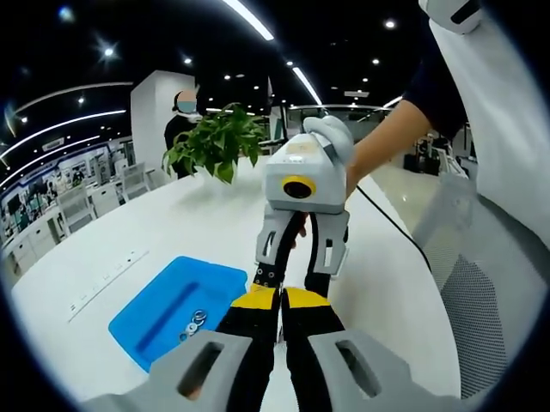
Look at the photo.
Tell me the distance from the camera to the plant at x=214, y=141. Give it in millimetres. 516 millimetres
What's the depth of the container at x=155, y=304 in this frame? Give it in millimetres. 177 millimetres
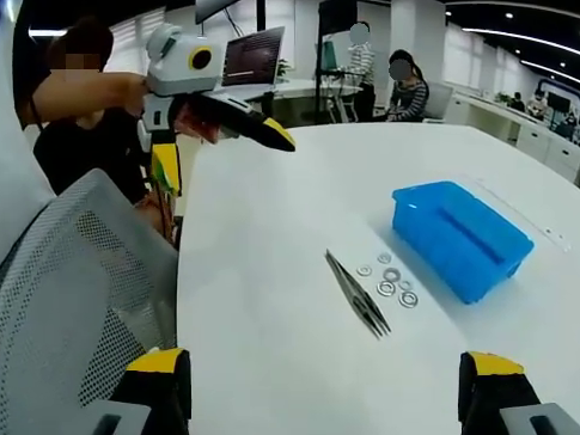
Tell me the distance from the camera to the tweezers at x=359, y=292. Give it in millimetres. 239 millimetres
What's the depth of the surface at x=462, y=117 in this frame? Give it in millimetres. 2336 millimetres
